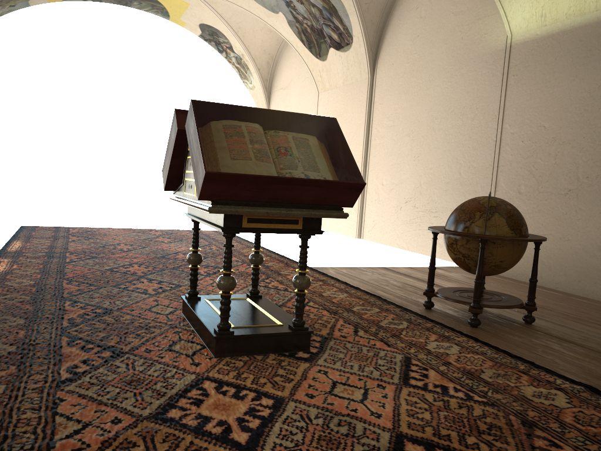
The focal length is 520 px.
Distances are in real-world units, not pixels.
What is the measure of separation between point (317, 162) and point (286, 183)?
0.37 meters

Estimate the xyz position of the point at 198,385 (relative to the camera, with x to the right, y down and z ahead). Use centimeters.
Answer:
(-67, 99, 344)

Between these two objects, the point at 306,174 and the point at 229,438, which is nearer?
the point at 229,438

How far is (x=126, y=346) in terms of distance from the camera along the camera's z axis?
4092 mm

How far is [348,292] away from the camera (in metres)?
6.72

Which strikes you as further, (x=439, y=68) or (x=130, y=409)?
(x=439, y=68)

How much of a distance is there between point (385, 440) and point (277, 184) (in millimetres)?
1845

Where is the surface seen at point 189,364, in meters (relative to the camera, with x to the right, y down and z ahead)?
(-0.81, 0.94, 3.80)

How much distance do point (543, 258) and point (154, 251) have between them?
651 cm

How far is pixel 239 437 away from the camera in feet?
9.12

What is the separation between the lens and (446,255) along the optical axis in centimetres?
1068

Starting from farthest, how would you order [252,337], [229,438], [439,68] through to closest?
[439,68]
[252,337]
[229,438]

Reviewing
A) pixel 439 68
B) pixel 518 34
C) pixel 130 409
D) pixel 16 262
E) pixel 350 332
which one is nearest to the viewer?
pixel 130 409

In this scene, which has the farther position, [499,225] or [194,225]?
[499,225]

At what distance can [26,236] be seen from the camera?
982cm

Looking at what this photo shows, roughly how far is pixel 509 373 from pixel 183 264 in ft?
17.1

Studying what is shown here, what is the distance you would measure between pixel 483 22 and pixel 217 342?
341 inches

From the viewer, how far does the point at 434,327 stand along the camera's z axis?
5270mm

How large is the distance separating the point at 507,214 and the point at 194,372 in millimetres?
3723

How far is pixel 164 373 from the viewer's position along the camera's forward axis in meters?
3.59

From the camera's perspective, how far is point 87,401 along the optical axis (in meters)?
3.09

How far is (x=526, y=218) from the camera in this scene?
871 centimetres

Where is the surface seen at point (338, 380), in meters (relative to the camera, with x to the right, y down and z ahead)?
(0.27, 1.03, 3.69)
